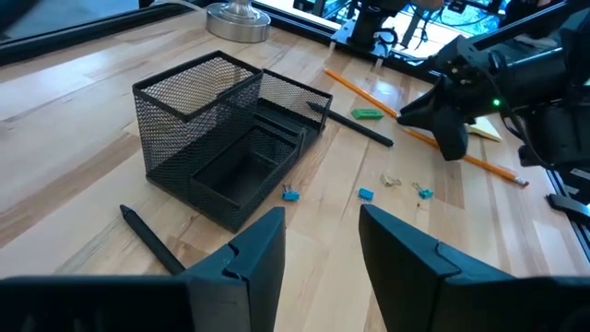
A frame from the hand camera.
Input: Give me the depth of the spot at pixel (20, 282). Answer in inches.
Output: Around 1.4 inches.
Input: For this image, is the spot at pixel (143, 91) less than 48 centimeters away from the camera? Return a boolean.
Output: True
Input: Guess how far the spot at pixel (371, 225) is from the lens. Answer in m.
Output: Around 0.091 meters.
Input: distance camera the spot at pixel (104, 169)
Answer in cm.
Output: Around 28.1 centimeters.
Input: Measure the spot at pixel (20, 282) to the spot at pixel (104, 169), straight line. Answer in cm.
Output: Around 28.8 centimeters.
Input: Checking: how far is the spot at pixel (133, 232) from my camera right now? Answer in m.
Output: Around 0.241 meters.
